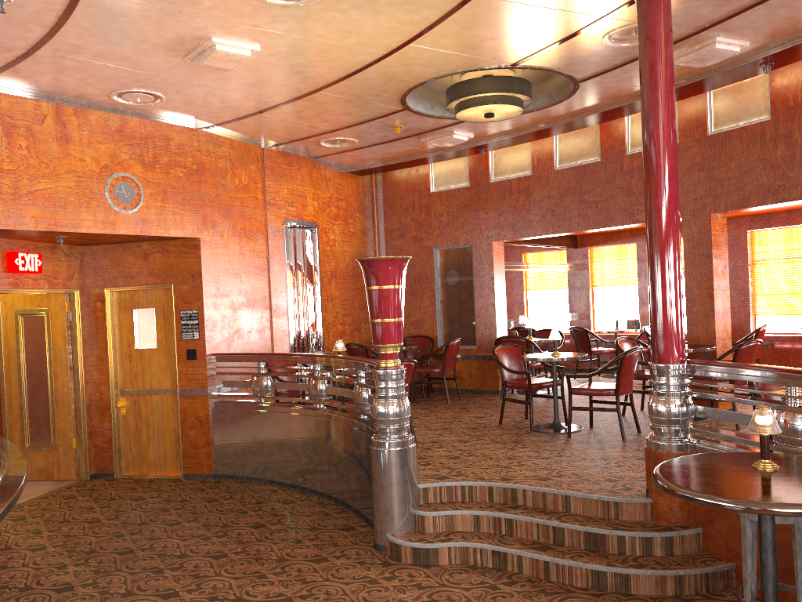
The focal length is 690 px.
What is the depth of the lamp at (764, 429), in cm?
287.8
